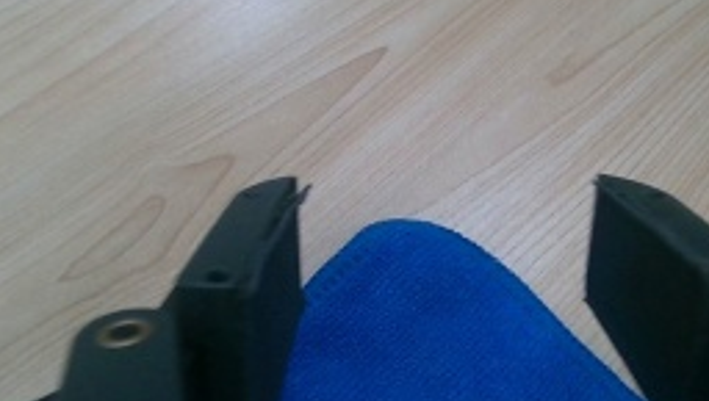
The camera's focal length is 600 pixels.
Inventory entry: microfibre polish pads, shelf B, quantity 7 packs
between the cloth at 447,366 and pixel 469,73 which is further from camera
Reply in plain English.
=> Of the cloth at 447,366 and pixel 469,73, the more distant from the viewpoint is pixel 469,73.
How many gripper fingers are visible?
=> Two.
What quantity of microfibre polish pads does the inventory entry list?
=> The entry lists 7 packs.
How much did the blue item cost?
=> Can't tell from the photo.
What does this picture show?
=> A blue piece of fabric with a rounded corner lies on a light wood-grain surface, seen between two black gripper fingers.
